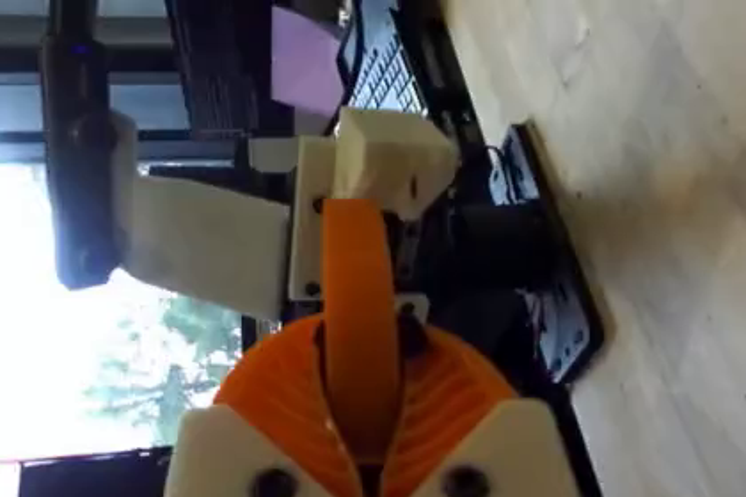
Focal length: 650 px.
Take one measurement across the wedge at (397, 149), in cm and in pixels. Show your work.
Actual size ≈ 4.1 cm
Opposite edges: (390, 210), (402, 115)
Apparent size = √((402 − 390)² + (210 − 115)²) = 96 px
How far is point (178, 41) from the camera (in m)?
2.160
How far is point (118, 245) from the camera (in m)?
0.339
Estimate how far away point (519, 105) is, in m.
0.516
